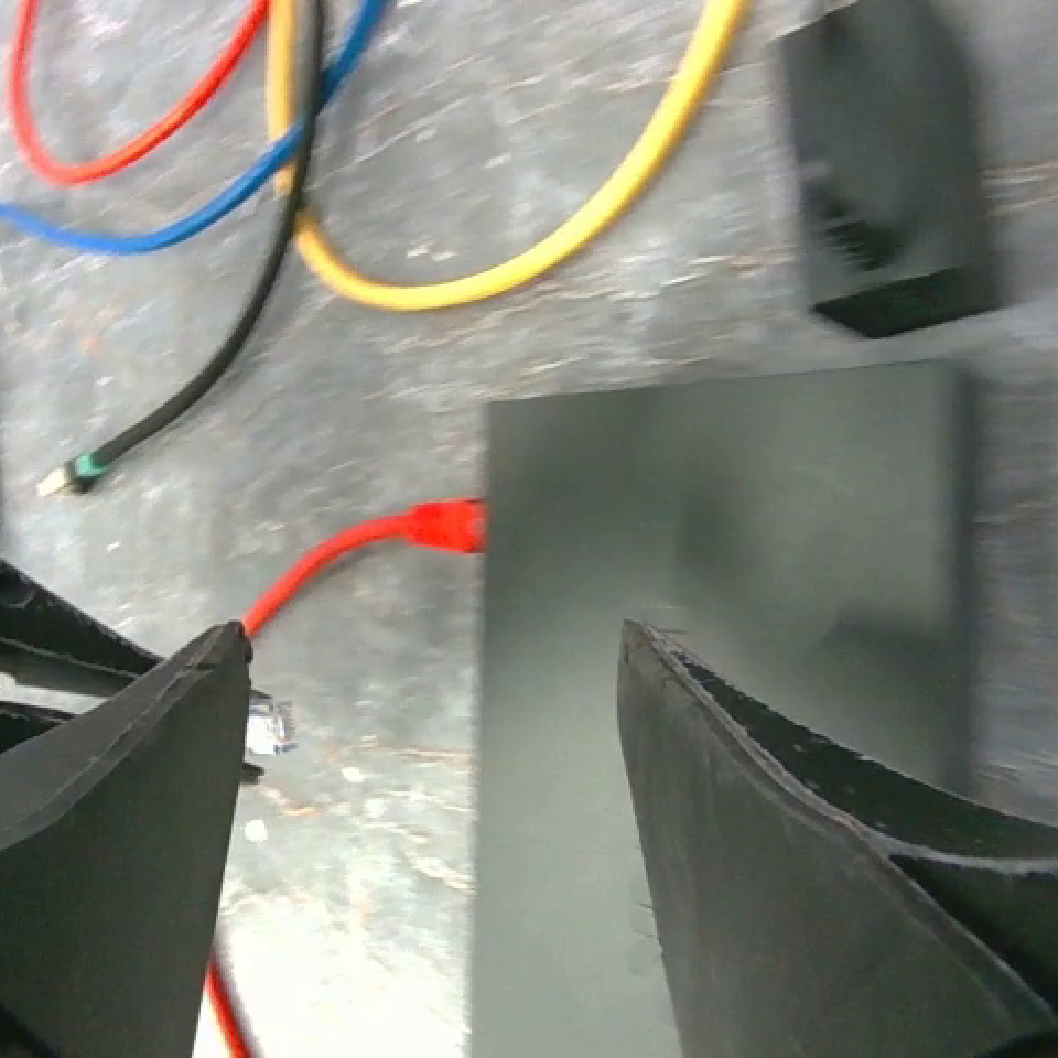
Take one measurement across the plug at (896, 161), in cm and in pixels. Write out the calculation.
True size ≈ 3.2 cm
Endpoints: (796, 174), (980, 151)
Size in the image = √((980 - 796)² + (174 - 151)²) = 185 px
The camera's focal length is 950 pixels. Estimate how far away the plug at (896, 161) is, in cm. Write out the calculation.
Depth = focal length × true size / size in the image = 950 × 3.2 / 185 = 16.4 cm
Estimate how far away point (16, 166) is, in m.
0.46
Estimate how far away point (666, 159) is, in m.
0.22
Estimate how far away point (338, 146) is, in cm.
29.5
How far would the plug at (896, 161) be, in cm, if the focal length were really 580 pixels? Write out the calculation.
Depth = focal length × true size / size in the image = 580 × 3.2 / 185 = 10.0 cm
